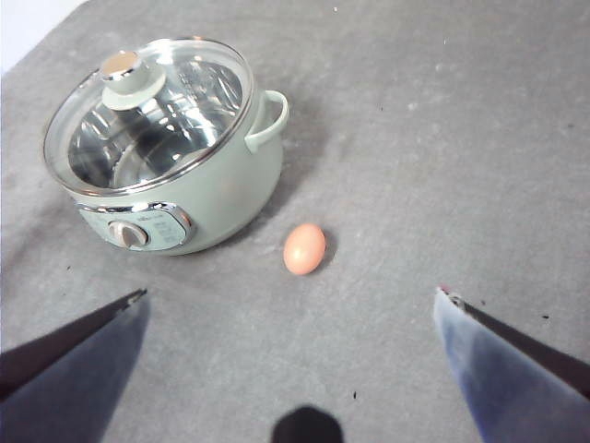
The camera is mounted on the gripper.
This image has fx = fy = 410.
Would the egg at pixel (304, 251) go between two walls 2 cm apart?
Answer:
No.
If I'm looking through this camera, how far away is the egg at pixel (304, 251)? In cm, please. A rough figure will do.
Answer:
43 cm.
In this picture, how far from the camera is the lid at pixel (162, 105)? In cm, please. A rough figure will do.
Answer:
51 cm.
